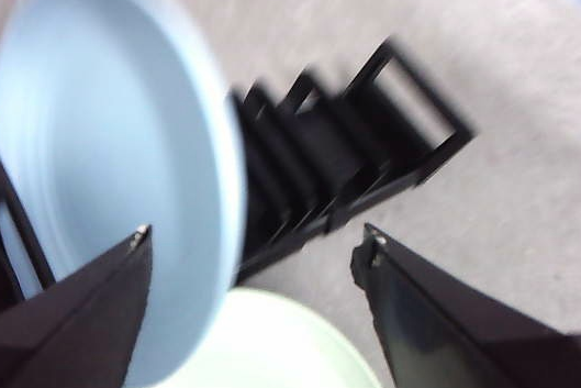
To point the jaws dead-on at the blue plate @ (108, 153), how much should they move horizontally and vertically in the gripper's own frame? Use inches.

3.3 in to the left, 1.3 in down

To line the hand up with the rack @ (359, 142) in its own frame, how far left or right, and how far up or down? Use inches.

3.1 in to the right, 2.5 in down

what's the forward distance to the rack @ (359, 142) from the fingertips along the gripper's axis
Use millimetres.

244 mm

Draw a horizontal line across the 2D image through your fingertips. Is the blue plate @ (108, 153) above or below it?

above

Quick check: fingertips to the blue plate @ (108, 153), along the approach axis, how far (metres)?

0.146 m

